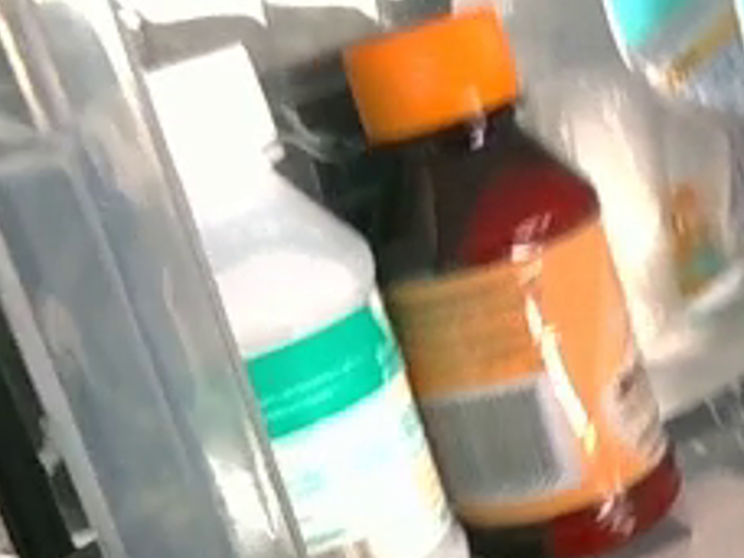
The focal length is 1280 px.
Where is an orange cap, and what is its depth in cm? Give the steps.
Pixel: (425, 76)
Edges: (354, 100), (510, 52)
Span in the image = sqrt((510 - 354)^2 + (100 - 52)^2) = 163 px
Real span: about 2.8 cm
Distance = focal length * real span / span in the image = 1280 * 2.8 / 163 = 22.0 cm
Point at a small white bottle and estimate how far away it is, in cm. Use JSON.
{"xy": [295, 279], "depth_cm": 19.9}
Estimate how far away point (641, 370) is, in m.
0.236
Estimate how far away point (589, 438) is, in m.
0.226
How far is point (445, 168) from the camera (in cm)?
21.9
